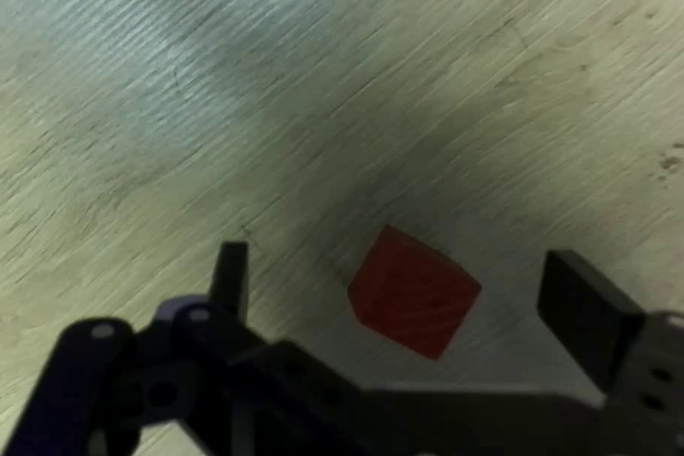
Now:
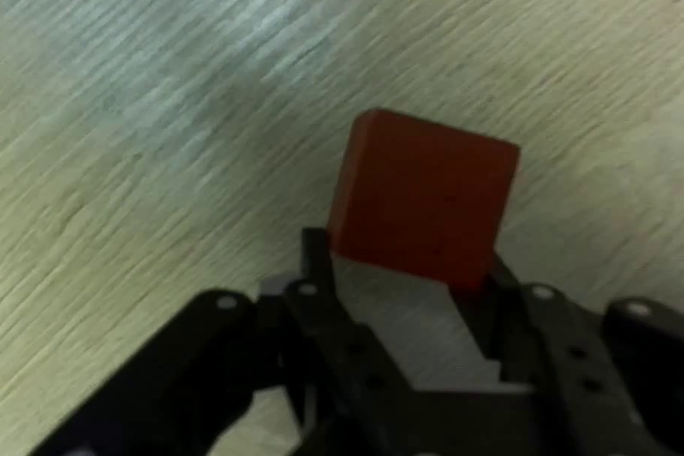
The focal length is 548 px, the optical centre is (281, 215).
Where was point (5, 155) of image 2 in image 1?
[168, 269]
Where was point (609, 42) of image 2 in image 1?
[602, 203]
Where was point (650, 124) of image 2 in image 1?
[627, 258]
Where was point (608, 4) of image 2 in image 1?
[604, 176]
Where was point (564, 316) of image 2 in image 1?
on the gripper
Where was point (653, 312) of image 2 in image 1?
on the gripper
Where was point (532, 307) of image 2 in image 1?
on the gripper
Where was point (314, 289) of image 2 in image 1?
on the gripper
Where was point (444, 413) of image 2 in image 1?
on the gripper
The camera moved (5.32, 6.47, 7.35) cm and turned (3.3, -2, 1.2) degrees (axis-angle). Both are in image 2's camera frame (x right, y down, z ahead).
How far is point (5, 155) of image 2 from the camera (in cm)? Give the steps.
Same point in image 1: (168, 269)
Lens distortion: small
Without the rotation = (168, 269) rotated by (-3.3, 2, -1.2) degrees = (189, 303)
Parallax in x = 189 - 5 = 184 px
Pixels from centre = 189 - 281 = -92 px
Depth = (focal length * move right - pixels from centre * move ahead) / parallax = (548 * 5.32 - (-92) * 7.35) / 184 = (2915.36 - (-676.2)) / 184 = 3591.56 / 184 = 19.5 cm
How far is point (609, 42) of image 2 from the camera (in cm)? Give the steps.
Same point in image 1: (602, 203)
Lens distortion: small
Without the rotation = (602, 203) rotated by (-3.3, 2, -1.2) degrees = (628, 228)
Parallax in y = 228 - 42 = 186 px
Pixels from centre = 228 - 215 = 13 px
Depth = (focal length * move down - pixels from centre * move ahead) / parallax = (548 * 6.47 - 13 * 7.35) / 186 = (3545.56 - 95.55) / 186 = 3450.01 / 186 = 18.5 cm
